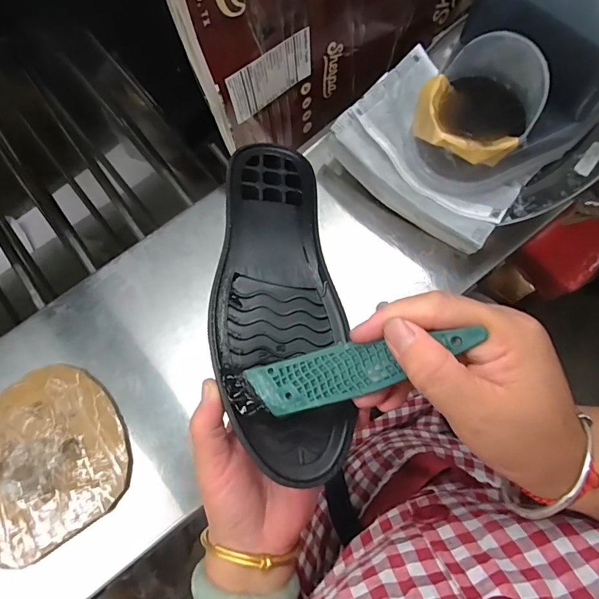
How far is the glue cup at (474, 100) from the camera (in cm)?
35.7
